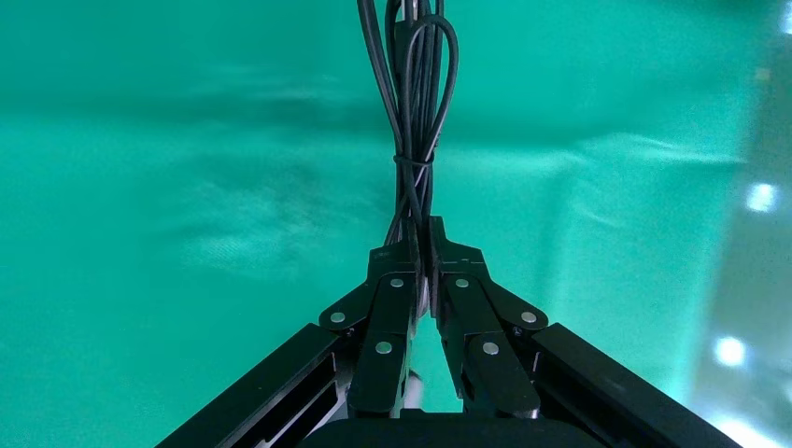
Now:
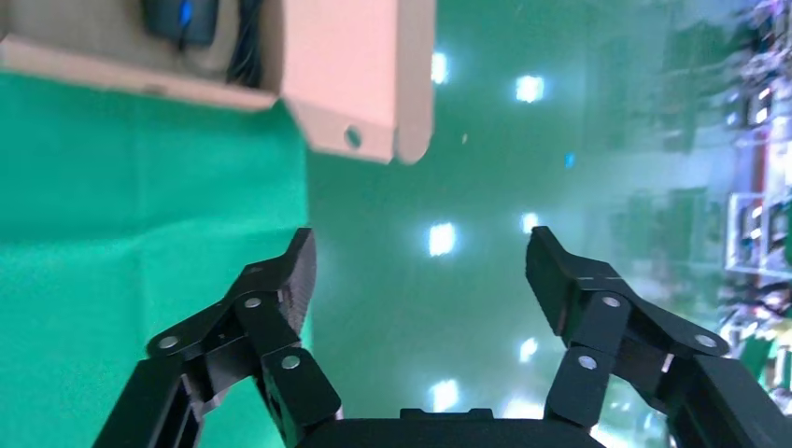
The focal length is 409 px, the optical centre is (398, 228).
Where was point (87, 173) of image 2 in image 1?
[537, 57]
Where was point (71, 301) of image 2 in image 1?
[496, 223]
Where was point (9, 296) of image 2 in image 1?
[448, 206]
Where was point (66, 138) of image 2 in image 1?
[526, 8]
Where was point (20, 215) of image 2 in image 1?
[471, 106]
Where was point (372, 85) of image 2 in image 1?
out of view
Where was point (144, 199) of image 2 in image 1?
[584, 100]
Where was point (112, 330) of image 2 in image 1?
[524, 266]
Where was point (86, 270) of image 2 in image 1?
[515, 186]
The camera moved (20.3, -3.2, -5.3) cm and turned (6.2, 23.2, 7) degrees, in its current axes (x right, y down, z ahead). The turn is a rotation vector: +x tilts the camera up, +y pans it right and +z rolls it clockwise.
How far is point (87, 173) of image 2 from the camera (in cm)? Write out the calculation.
Match in image 1: (537, 57)
Lens distortion: small
Corrected for the turn = (537, 57) rotated by (-6.2, -23.2, -7) degrees = (347, 108)
Parallax in x = 347 - 87 = 260 px
Pixels from centre = 347 - 398 = -51 px
Depth = (focal length * move right - pixels from centre * move ahead) / parallax = (409 * 20.3 - (-51) * (-5.3)) / 260 = (8302.7 - 270.3) / 260 = 8032.4 / 260 = 30.9 cm
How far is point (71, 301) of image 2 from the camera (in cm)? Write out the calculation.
Match in image 1: (496, 223)
Lens distortion: small
Corrected for the turn = (496, 223) rotated by (-6.2, -23.2, -7) degrees = (330, 266)
Parallax in x = 330 - 71 = 259 px
Pixels from centre = 330 - 398 = -68 px
Depth = (focal length * move right - pixels from centre * move ahead) / parallax = (409 * 20.3 - (-68) * (-5.3)) / 259 = (8302.7 - 360.4) / 259 = 7942.3 / 259 = 30.7 cm
